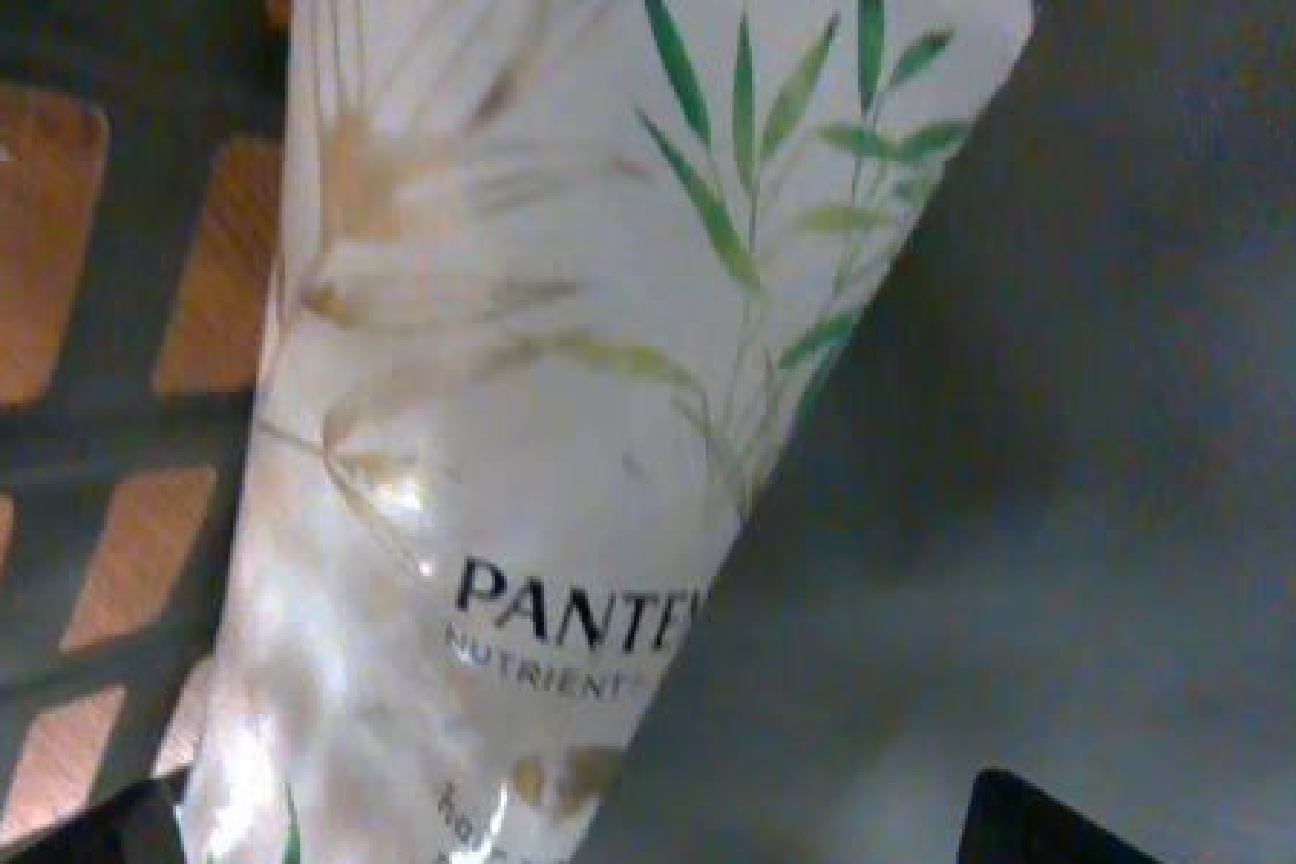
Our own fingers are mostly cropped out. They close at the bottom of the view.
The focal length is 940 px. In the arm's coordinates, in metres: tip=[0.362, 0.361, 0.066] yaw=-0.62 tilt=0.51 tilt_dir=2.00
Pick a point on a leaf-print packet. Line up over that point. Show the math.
Leaf-print packet: pixel (617, 162)
Going straight down, the gripper lands at: (571, 828)
Offset right in the picture ≈ 0.008 m
Offset up in the picture ≈ 0.063 m
Picture right, in the arm's axes = (cos(yaw), sin(yaw)) = (cos(-0.62), sin(-0.62)) = (0.814, -0.581)
Picture up, in the arm's axes = (-sin(yaw), cos(yaw)) = (0.581, 0.814)
Move = offset right × picture right + offset up × picture up = 0.008 × (0.814, -0.581) + 0.063 × (0.581, 0.814) = (0.043, 0.047) m
Goal = tip + move = (0.362, 0.361) + (0.043, 0.047) = (0.405, 0.408) m
Length of the move = √(0.043² + 0.047²) = 0.064 m
Lined up before moving (within 0.02 m)? 0.064 ≥ 0.02, so no
